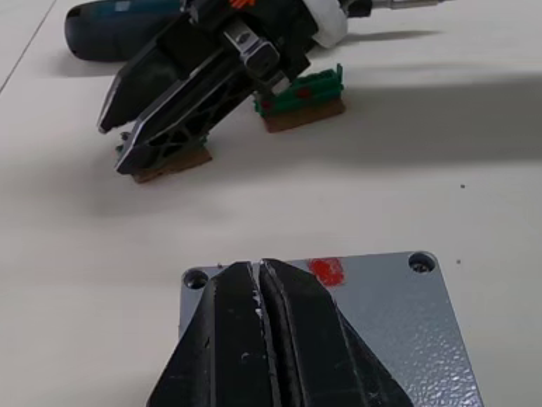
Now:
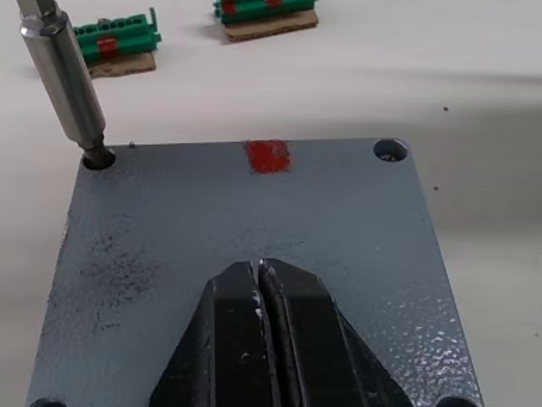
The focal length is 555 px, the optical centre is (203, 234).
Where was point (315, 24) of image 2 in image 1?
[342, 112]
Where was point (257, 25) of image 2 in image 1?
[293, 117]
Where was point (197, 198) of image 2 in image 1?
hidden
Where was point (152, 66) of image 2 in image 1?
[209, 158]
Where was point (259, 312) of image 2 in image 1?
on the gripper
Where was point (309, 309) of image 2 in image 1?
on the gripper
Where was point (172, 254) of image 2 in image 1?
hidden
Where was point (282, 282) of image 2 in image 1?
on the gripper
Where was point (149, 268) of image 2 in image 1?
hidden
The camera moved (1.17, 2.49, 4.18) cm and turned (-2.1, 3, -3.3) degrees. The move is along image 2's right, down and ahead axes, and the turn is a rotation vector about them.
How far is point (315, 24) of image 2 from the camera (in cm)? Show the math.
In image 1: (342, 112)
Lens distortion: small
Without the rotation = (342, 112) rotated by (2.1, -3, 3.3) degrees = (320, 99)
Parallax in y = 99 - 24 = 75 px
Pixels from centre = 99 - 234 = -135 px
Depth = (focal length * move down - pixels from centre * move ahead) / parallax = (555 * 2.49 - (-135) * 4.18) / 75 = (1381.95 - (-564.3)) / 75 = 1946.25 / 75 = 25.9 cm
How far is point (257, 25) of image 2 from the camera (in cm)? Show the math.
In image 1: (293, 117)
Lens distortion: small
Without the rotation = (293, 117) rotated by (2.1, -3, 3.3) degrees = (271, 101)
Parallax in y = 101 - 25 = 76 px
Pixels from centre = 101 - 234 = -133 px
Depth = (focal length * move down - pixels from centre * move ahead) / parallax = (555 * 2.49 - (-133) * 4.18) / 76 = (1381.95 - (-555.94)) / 76 = 1937.89 / 76 = 25.5 cm
